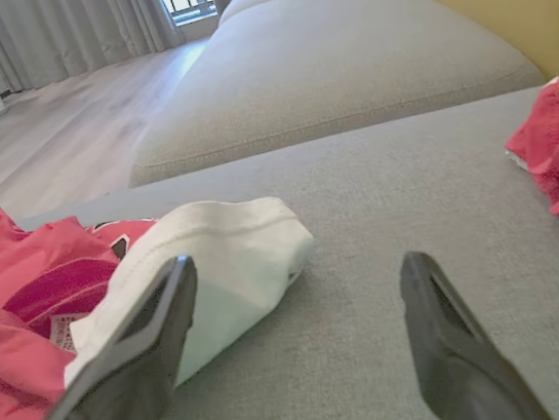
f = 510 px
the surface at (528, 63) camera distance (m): 0.611
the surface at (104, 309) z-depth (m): 0.204
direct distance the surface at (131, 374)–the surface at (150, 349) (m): 0.005
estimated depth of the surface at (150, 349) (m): 0.082
